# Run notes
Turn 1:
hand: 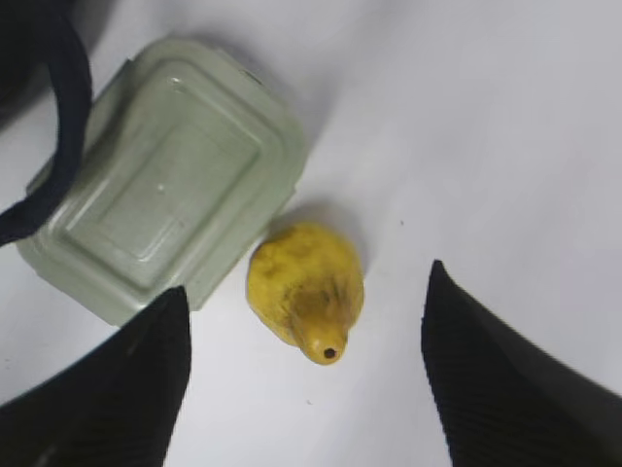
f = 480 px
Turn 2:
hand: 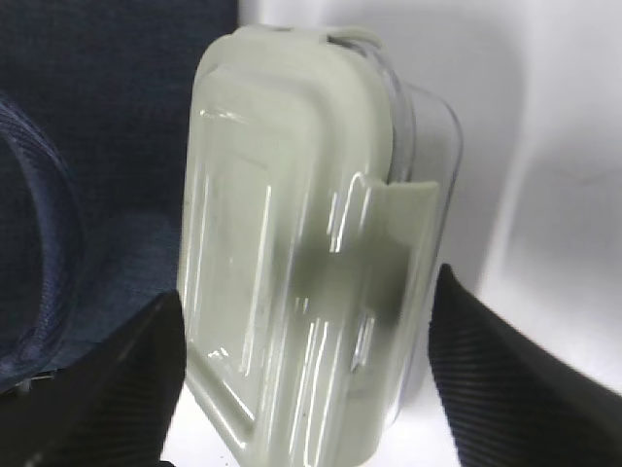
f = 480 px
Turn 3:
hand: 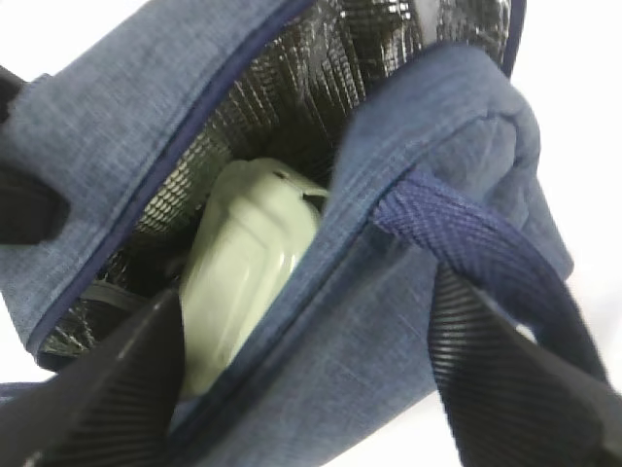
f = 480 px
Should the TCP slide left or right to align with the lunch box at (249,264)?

Left.

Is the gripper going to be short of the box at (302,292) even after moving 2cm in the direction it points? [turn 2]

No.

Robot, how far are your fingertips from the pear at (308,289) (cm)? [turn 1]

12.4cm.

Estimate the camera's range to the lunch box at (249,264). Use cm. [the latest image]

19.2cm.

